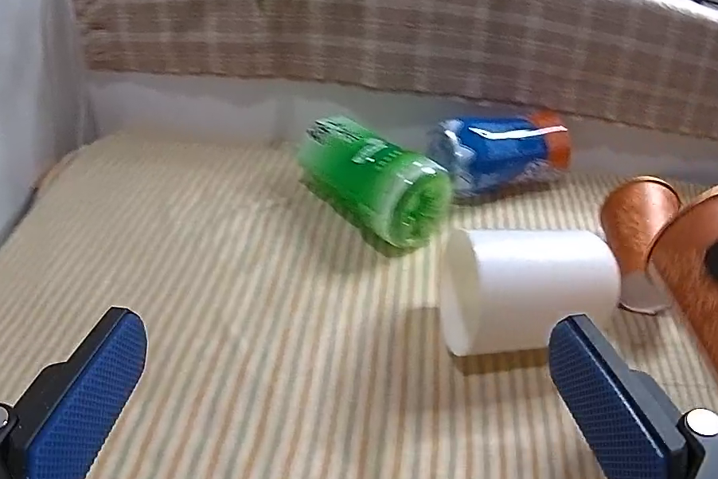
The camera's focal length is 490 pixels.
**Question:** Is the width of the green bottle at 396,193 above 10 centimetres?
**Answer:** no

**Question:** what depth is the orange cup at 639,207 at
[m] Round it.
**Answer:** Maybe 0.32 metres.

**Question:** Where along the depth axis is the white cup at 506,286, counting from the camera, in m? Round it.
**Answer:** Around 0.24 metres.

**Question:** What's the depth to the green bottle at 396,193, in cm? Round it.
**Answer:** 33 centimetres, roughly.

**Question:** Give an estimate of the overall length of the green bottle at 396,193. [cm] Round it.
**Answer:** Somewhere around 13 centimetres.

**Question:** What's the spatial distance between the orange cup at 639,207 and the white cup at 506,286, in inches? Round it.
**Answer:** Just about 6 inches.

